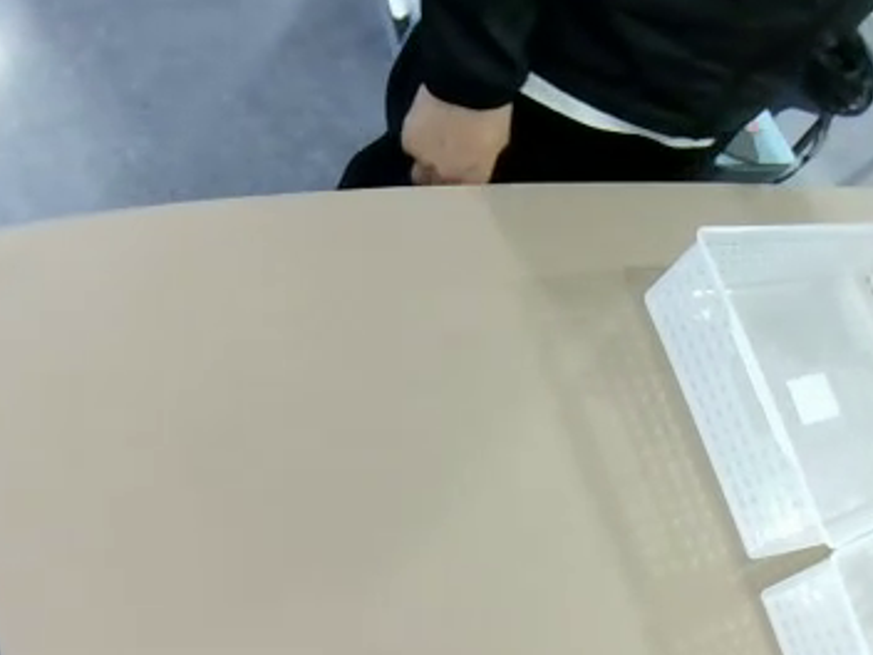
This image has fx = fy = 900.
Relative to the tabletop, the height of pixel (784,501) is 5 cm.
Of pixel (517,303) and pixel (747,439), pixel (517,303) is lower.
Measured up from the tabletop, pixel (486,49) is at 4 cm.
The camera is 41 cm above the tabletop.
